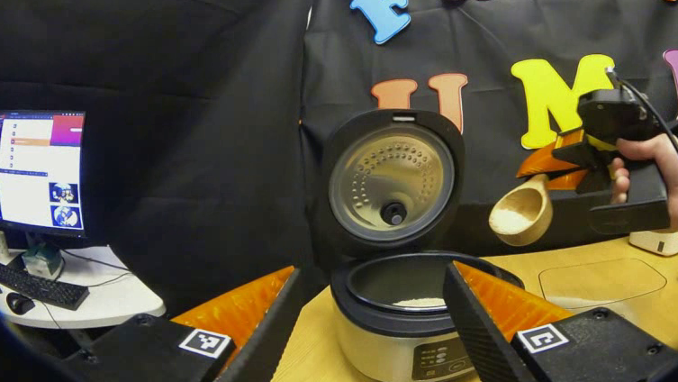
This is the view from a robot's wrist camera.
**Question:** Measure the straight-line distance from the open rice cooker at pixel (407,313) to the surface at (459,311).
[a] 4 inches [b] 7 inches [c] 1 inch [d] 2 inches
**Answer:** b

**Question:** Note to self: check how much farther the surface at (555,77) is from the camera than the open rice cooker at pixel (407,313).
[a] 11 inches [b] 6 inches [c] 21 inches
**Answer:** a

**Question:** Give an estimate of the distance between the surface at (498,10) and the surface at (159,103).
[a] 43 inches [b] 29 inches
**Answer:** a

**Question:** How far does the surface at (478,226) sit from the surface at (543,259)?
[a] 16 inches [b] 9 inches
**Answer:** b

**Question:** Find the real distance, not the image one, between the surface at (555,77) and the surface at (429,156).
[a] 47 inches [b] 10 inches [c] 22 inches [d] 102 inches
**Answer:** c

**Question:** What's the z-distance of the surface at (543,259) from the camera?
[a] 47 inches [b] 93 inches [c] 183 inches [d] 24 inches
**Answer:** d

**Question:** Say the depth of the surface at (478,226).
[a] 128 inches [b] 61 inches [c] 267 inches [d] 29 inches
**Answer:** d

